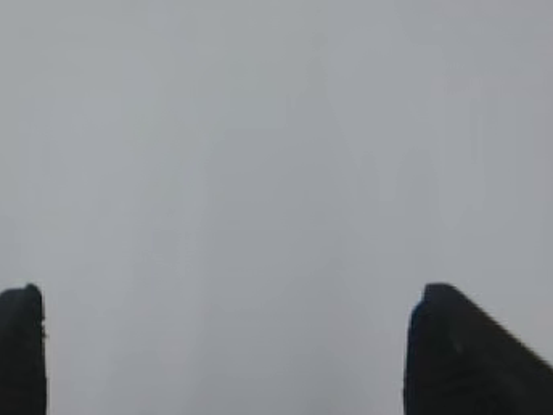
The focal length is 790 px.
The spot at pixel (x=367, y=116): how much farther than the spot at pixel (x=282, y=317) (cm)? About 5.0cm
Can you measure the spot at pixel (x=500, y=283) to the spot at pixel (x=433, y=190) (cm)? About 5.0cm
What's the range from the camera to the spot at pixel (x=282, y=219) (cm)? About 35.1cm
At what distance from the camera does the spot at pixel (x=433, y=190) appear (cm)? About 36.3cm
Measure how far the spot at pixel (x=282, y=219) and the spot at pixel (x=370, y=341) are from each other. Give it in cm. About 6.4cm
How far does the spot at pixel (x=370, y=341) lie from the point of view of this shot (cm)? About 32.8cm
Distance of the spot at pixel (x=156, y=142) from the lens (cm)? About 36.5cm
